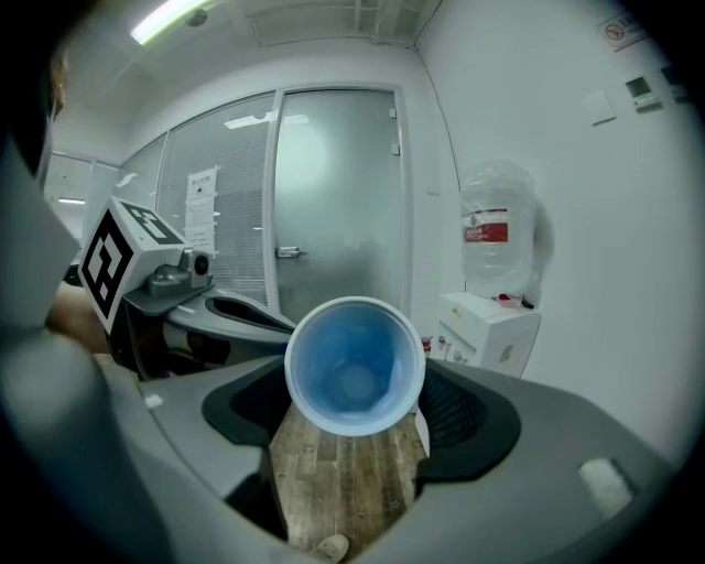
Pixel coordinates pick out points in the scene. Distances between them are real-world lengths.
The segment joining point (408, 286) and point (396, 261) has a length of 7.6 inches.
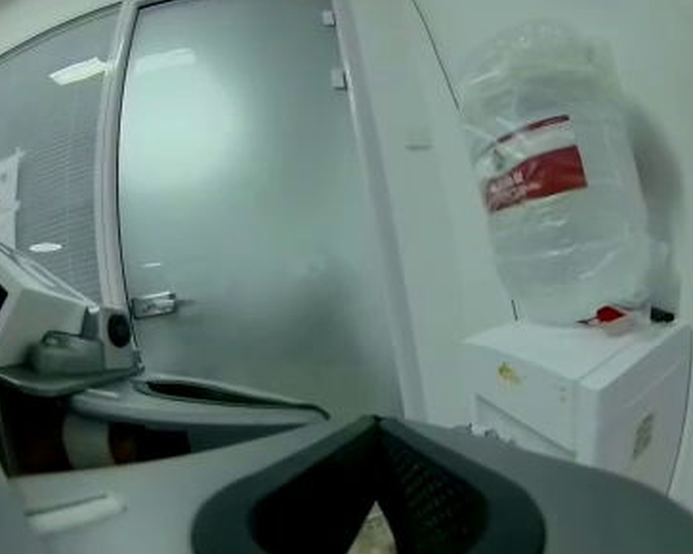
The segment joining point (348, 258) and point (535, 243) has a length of 27.2 inches.
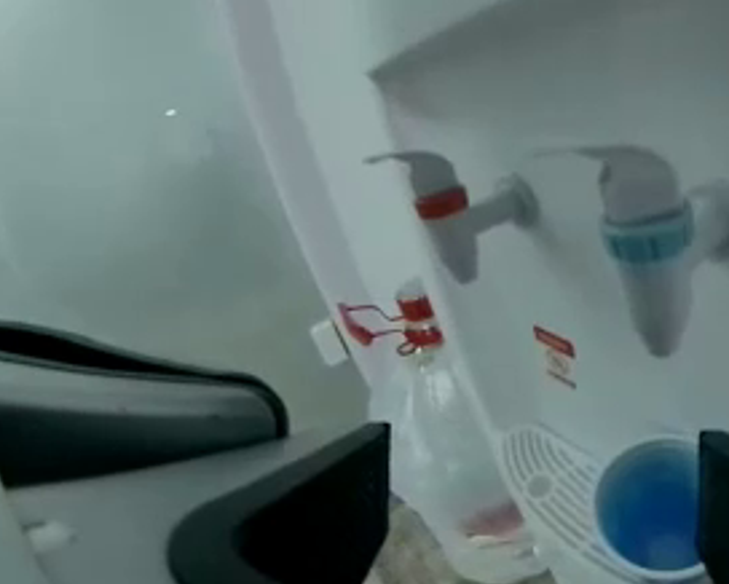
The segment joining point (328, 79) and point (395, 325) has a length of 14.8 inches.
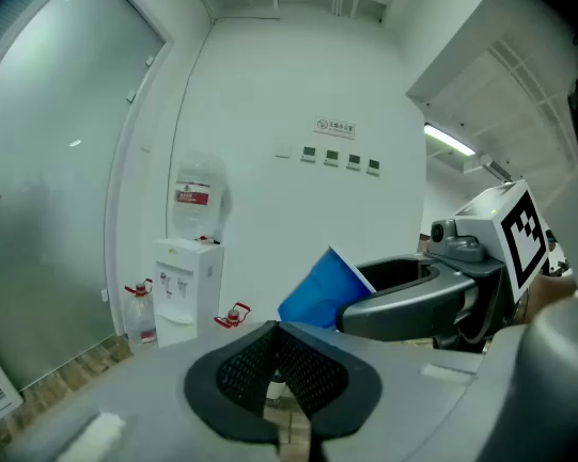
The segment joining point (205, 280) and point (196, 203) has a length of 15.2 inches.
